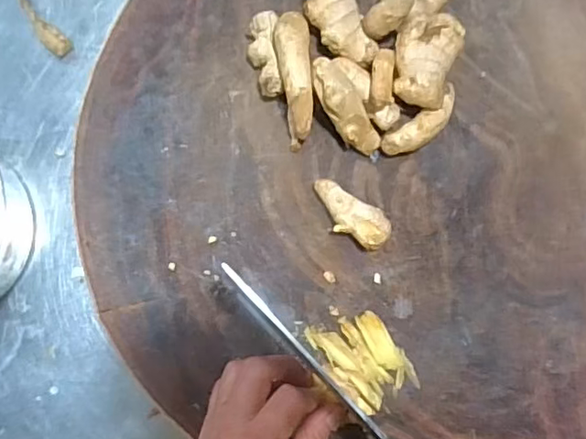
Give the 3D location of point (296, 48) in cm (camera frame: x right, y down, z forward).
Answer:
(0.2, -11.1, 38.3)

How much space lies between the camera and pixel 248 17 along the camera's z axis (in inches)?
16.46

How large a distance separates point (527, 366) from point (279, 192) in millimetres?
222

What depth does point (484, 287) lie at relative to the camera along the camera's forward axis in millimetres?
412

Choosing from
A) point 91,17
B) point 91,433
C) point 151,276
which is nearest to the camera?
point 151,276

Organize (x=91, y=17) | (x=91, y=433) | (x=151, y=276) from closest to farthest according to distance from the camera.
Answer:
(x=151, y=276) → (x=91, y=433) → (x=91, y=17)

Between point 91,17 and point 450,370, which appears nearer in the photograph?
point 450,370

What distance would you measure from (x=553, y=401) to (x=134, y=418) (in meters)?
0.33

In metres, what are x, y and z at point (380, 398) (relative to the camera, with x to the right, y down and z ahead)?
(0.061, 0.125, 0.384)

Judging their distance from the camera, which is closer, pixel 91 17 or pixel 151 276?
pixel 151 276

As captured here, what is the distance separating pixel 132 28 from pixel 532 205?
31.5 cm

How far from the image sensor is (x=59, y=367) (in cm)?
44.8

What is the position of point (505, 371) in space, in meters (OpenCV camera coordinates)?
(0.156, 0.112, 0.404)

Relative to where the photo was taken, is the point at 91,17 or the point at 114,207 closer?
the point at 114,207

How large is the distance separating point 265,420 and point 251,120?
207mm

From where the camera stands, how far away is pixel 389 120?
1.323 ft

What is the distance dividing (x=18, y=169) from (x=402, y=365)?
0.34m

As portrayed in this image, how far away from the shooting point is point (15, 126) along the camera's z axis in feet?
1.55

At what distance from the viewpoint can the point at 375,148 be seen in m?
0.41

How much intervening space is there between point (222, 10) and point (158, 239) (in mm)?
169

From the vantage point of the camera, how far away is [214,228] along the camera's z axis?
399 millimetres

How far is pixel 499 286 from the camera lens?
413mm

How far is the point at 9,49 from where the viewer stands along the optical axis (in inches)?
19.09
